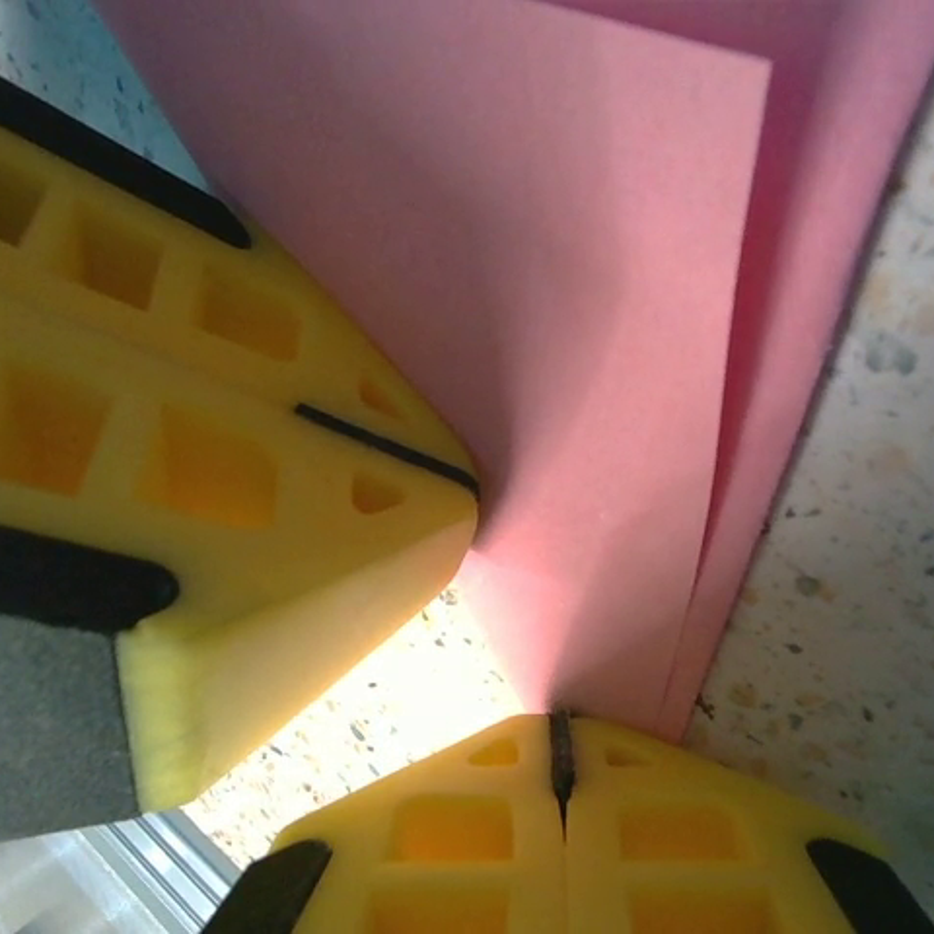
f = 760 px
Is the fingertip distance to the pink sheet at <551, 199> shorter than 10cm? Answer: yes
